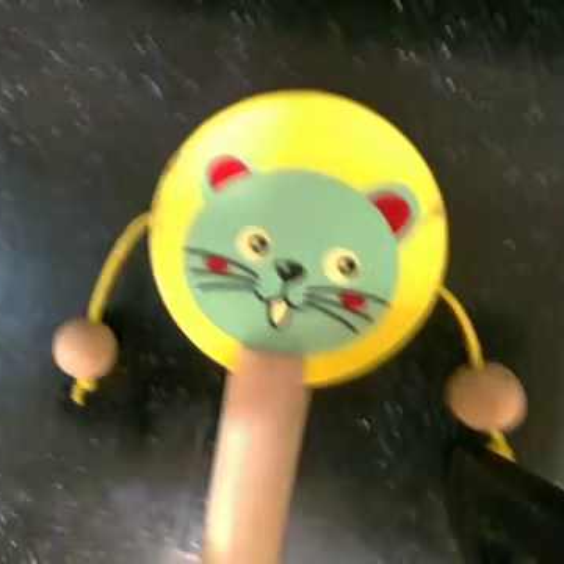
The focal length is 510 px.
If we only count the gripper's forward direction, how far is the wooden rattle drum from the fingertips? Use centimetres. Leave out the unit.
0.9
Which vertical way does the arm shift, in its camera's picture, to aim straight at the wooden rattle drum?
up
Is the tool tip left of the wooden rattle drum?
yes
